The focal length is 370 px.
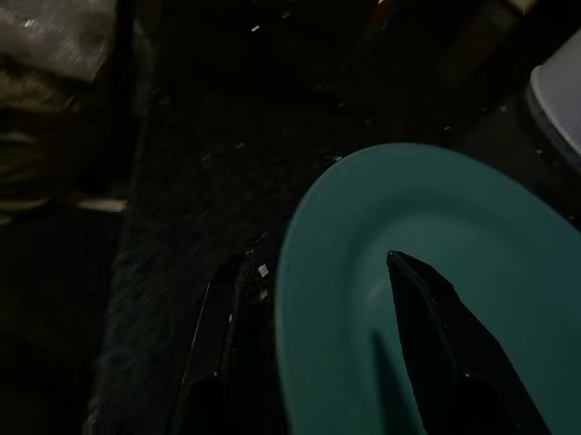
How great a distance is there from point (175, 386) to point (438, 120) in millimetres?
261

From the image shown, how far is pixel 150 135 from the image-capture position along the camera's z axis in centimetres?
16.4

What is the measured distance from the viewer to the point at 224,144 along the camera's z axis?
0.178m

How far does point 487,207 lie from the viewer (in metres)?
0.198

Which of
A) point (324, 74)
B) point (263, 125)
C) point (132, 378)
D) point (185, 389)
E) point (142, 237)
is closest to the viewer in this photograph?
point (185, 389)

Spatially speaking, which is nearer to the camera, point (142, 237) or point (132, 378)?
point (132, 378)

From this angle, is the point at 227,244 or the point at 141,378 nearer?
the point at 141,378

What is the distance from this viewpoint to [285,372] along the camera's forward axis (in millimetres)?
96

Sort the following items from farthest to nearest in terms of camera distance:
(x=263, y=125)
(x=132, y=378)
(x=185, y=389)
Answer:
(x=263, y=125), (x=132, y=378), (x=185, y=389)

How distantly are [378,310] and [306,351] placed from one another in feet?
0.142

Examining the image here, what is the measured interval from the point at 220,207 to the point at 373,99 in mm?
150

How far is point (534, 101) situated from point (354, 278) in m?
0.337

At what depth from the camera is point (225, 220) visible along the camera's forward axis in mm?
153

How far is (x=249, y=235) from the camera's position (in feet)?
0.498

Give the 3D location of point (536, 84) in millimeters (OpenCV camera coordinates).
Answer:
(249, -126, 374)

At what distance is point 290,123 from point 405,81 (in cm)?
13.4

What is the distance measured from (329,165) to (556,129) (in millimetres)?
274

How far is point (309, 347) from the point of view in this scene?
0.105m

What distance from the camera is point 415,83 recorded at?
29.1 cm

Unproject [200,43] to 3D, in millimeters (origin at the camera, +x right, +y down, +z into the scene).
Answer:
(-53, -98, 218)

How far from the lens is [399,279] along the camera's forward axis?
0.328ft

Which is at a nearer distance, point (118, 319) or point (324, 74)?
point (118, 319)

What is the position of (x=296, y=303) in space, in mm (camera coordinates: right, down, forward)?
(2, 28, 110)
